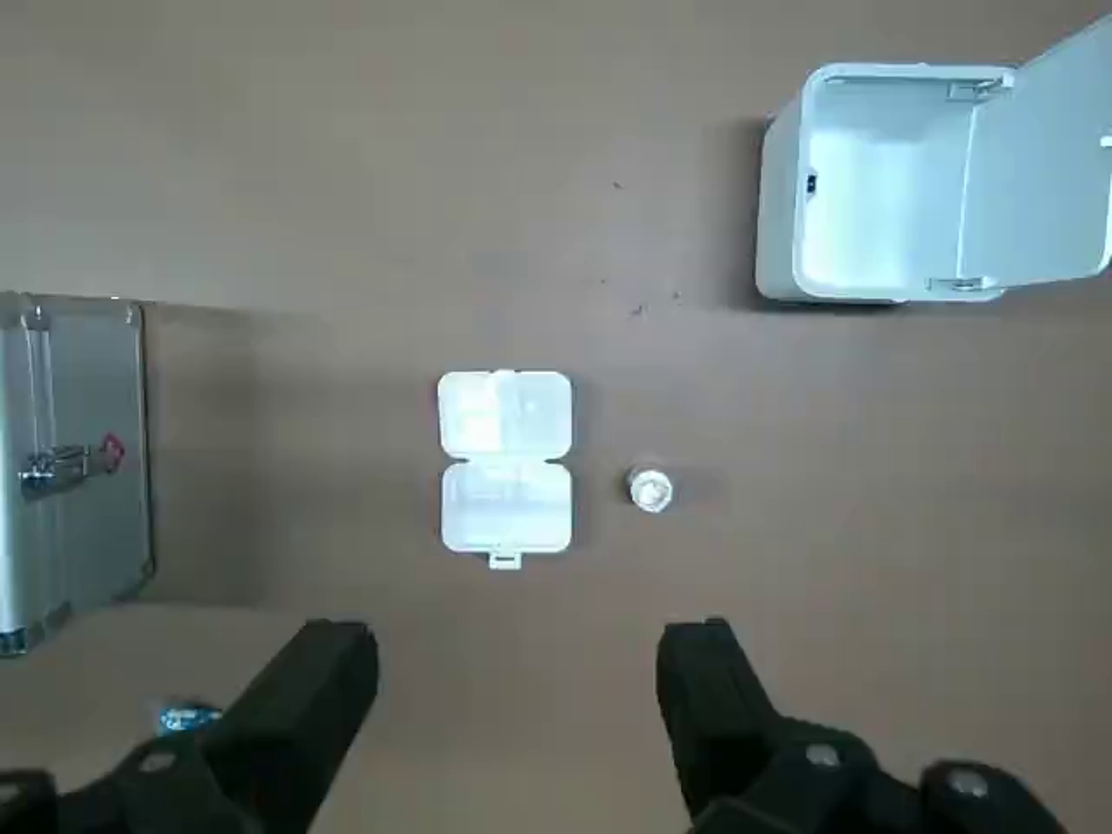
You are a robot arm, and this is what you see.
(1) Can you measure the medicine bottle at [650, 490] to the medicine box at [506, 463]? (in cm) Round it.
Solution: Close to 12 centimeters.
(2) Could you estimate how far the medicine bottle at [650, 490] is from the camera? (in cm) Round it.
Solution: Close to 54 centimeters.
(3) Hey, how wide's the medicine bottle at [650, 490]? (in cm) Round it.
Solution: Best guess: 4 centimeters.
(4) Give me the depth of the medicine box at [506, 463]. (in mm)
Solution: That's 573 millimeters.
